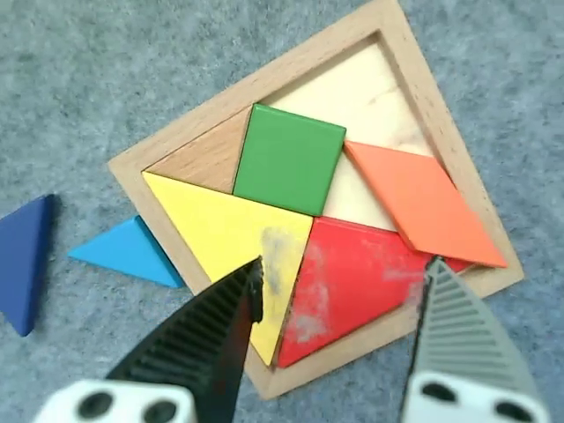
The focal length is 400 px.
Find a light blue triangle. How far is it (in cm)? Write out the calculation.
Pixel: (133, 252)
Opposite edges: (124, 273), (140, 218)
Size in pixels = √((140 − 124)² + (273 − 218)²) = 57 px
True size ≈ 2.4 cm
Distance from the camera = focal length × true size ÷ size in pixels = 400 × 2.4 ÷ 57 = 16.8 cm
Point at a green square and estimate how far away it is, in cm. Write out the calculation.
Pixel: (289, 159)
Opposite edges: (276, 206), (300, 116)
Size in pixels = √((300 − 276)² + (206 − 116)²) = 93 px
True size ≈ 3.5 cm
Distance from the camera = focal length × true size ÷ size in pixels = 400 × 3.5 ÷ 93 = 15.1 cm
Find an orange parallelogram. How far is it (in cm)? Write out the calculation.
Pixel: (423, 207)
Opposite edges: (395, 226), (453, 183)
Size in pixels = √((453 − 395)² + (226 − 183)²) = 72 px
True size ≈ 2.6 cm
Distance from the camera = focal length × true size ÷ size in pixels = 400 × 2.6 ÷ 72 = 14.4 cm
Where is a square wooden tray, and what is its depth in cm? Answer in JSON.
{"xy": [406, 53], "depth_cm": 14.0}
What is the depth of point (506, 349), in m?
0.08
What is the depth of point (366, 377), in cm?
17.9
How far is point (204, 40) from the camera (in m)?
0.15
